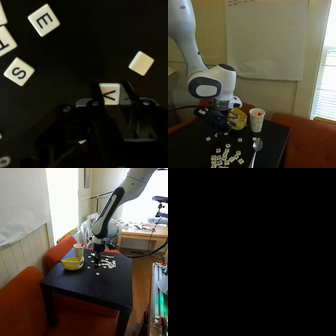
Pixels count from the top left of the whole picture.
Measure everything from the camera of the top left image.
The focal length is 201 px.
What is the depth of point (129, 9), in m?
0.174
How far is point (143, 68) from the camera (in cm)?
19.9
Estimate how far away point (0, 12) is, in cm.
15.2
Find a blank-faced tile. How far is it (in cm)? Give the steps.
Location: (141, 63)
Edges: (135, 72), (147, 55)
Size in pixels = sqrt((147 - 135)^2 + (72 - 55)^2) = 21 px
True size: about 2.0 cm
Distance = focal length * true size / size in pixels = 201 * 2.0 / 21 = 19.1 cm
